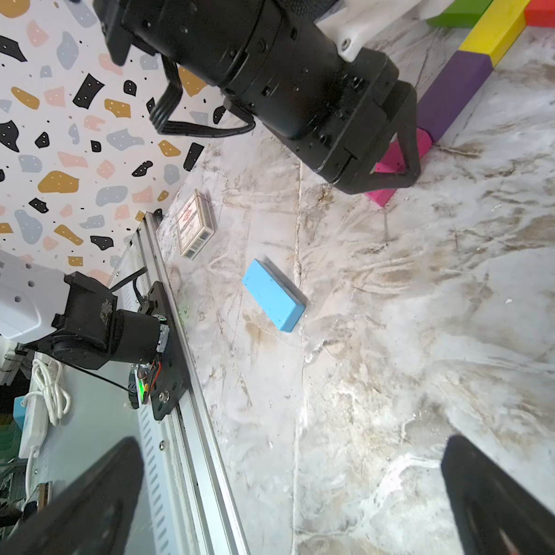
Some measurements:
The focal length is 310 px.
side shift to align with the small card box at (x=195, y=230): Left by 14 cm.
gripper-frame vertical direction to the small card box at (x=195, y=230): Down.
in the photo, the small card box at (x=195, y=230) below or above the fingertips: Above.
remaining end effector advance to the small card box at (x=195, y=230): 36 cm.
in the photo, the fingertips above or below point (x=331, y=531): Above.
